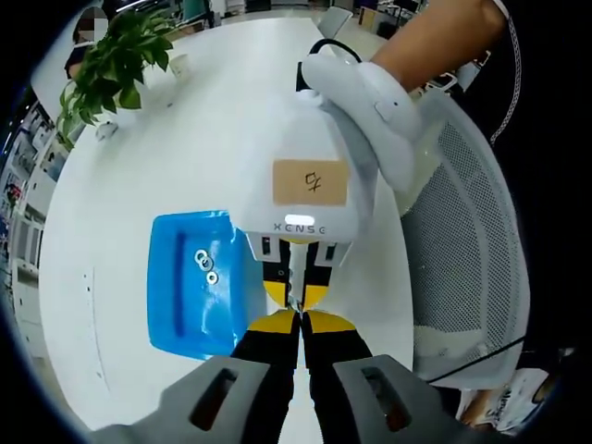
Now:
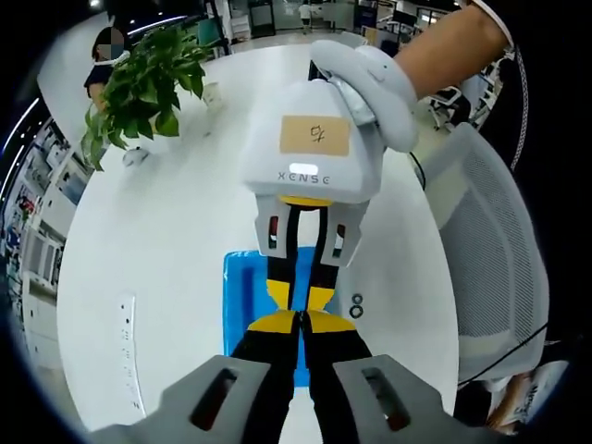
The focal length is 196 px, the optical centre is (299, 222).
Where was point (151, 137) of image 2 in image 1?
[114, 111]
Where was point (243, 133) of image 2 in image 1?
[203, 102]
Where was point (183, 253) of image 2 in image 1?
[132, 222]
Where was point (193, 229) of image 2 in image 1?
[143, 198]
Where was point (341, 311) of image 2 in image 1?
hidden
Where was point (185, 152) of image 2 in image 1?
[150, 123]
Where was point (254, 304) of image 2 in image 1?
[184, 272]
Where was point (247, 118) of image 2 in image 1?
[210, 87]
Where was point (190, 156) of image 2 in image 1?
[151, 127]
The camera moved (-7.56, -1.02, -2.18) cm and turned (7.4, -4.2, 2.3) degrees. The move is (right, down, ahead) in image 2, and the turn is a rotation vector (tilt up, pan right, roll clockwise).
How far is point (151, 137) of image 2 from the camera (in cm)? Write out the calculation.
Match in image 1: (114, 111)
Lens distortion: too large to triangulate
Depth: about 31.3 cm
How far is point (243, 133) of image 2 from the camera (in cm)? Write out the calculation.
Match in image 1: (203, 102)
Lens distortion: too large to triangulate
Depth: about 43.5 cm
